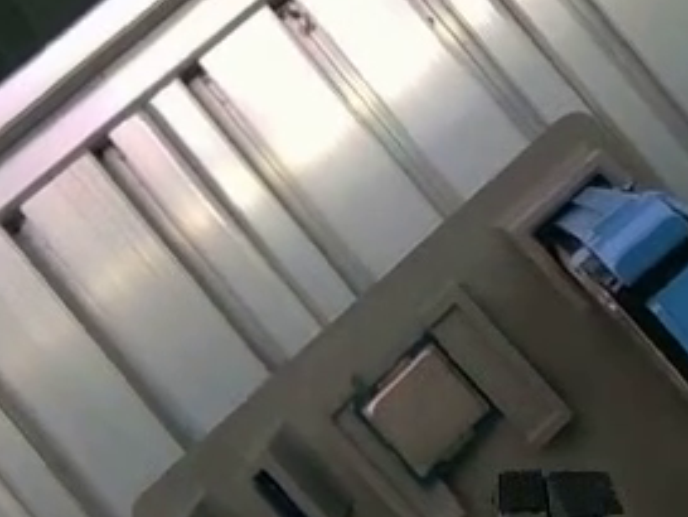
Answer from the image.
The surface at (51,23) — depth? Answer: 1206 mm
The surface at (449,248) — depth? Answer: 338 mm
The surface at (492,71) — depth? Answer: 343 mm
The surface at (459,394) — depth? Answer: 336 mm
The surface at (167,99) — depth? Answer: 354 mm
